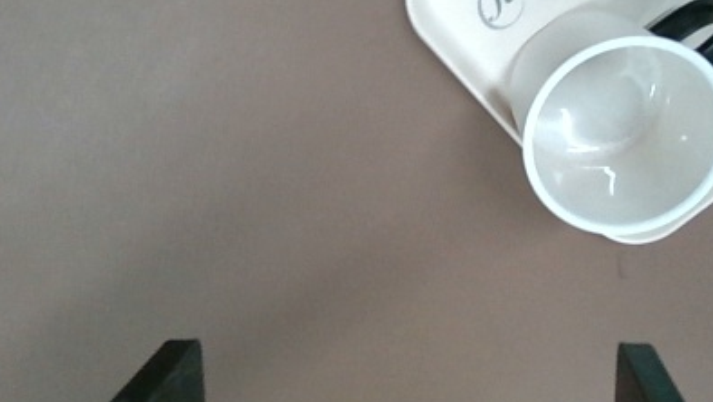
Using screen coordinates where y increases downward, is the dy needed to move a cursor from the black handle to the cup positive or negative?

positive

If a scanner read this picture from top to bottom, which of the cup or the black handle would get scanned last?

the cup

